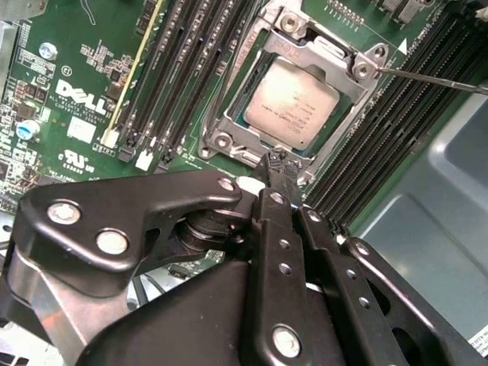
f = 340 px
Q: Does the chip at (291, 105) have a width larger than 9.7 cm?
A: Nope
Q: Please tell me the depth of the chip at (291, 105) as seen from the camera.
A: 181 mm
